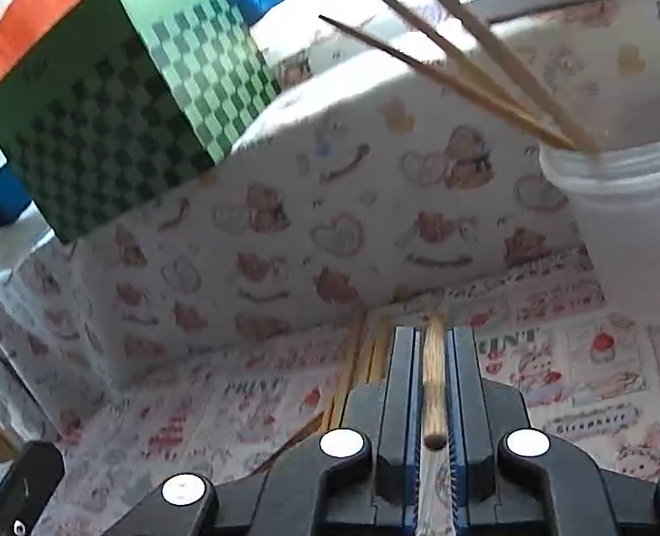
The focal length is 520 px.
Q1. Could you check if the spot at pixel 518,2 is closer to the camera than 20 inches?
A1. yes

Q2. I'd like the distance from the camera to the spot at pixel 141,366. Measure in inches.
A2. 18.3

Q3. How far is the spot at pixel 372,57 away from the translucent cup at 651,222 in inches?
A3. 8.8

Q4. depth from camera for the translucent cup at 651,222
Measure in inches.
A4. 7.1

Q5. What's the spatial distance between the spot at pixel 459,126 and the spot at pixel 141,366 in inches?
A5. 14.4

Q6. Measure the spot at pixel 182,163 to the spot at pixel 518,2, straight line. Measure in inches.
A6. 8.5

Q7. Which one is less deep in the scene, the spot at pixel 182,163 or the spot at pixel 572,107?
A7. spot at pixel 572,107

